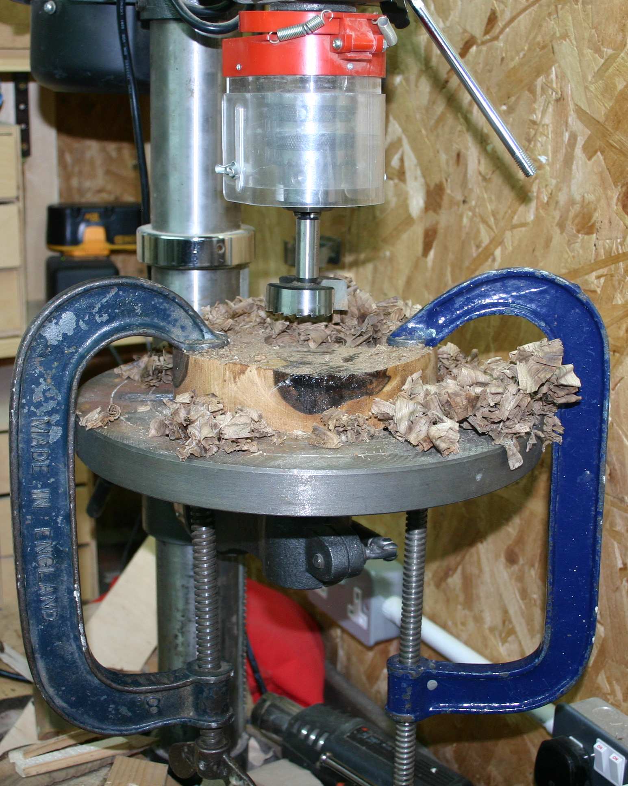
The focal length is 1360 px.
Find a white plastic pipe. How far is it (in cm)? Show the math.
Position in the image: (455, 652)
Edge pixels: (385, 601), (553, 721)
Size in pixels = √((553 - 385)² + (721 - 601)²) = 206 px
True size ≈ 18.5 cm
Depth = focal length × true size / size in pixels = 1360 × 18.5 / 206 = 122.1 cm
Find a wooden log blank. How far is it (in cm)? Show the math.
Position in the image: (301, 379)
Edge pixels: (174, 379), (433, 376)
Size in pixels = √((433 - 174)² + (379 - 376)²) = 259 px
True size ≈ 16.7 cm
Depth = focal length × true size / size in pixels = 1360 × 16.7 / 259 = 87.7 cm
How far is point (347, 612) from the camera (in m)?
1.34
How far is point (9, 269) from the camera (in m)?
1.32
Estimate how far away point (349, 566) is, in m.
0.87
